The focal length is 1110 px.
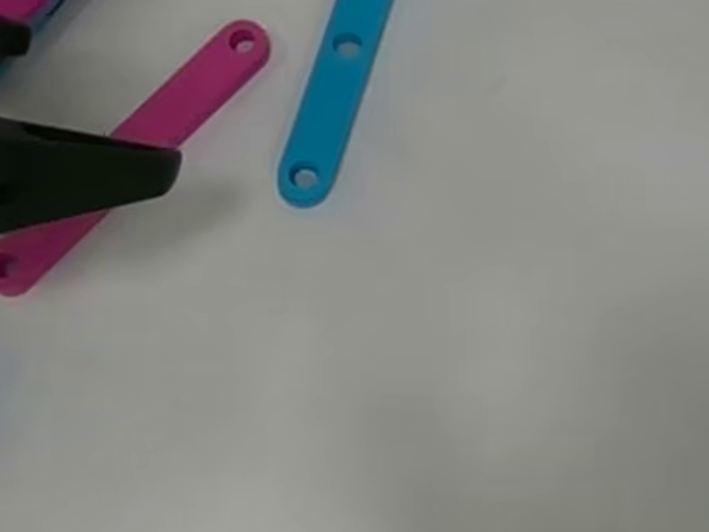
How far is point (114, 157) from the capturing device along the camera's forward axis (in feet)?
1.035

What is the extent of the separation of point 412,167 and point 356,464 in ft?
0.335

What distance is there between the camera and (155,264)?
0.365 m

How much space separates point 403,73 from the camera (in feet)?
1.271

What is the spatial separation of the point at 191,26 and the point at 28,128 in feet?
0.367

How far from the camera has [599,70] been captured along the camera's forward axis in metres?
0.383

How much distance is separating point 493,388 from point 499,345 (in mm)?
14

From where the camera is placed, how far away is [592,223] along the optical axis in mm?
362

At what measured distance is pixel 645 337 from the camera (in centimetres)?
34.6

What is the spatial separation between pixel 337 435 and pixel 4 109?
16.9 cm

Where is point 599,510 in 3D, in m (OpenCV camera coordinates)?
(0.071, 0.072, 0.326)

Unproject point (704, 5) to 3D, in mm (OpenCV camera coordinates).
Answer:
(117, -86, 390)

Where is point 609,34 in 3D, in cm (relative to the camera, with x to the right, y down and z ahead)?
(8.5, -7.7, 38.8)

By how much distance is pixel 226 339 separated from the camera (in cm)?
35.4

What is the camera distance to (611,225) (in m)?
0.362

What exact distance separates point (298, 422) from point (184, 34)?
0.149m

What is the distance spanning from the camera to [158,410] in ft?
1.134

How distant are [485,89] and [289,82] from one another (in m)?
0.067
